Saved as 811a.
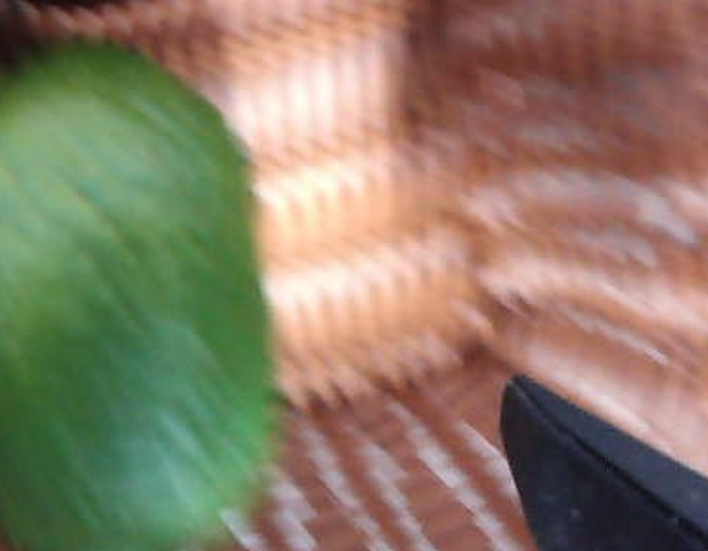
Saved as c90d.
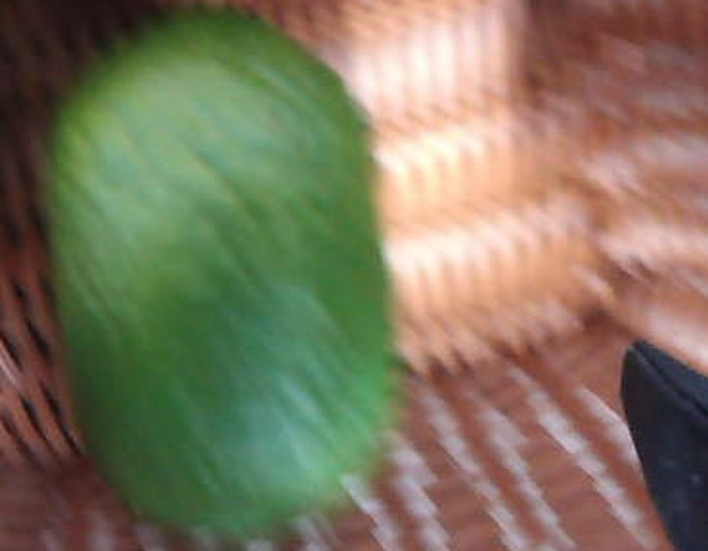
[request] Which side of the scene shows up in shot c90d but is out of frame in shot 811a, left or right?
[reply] left
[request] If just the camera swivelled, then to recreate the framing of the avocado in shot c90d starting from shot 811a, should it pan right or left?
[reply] left
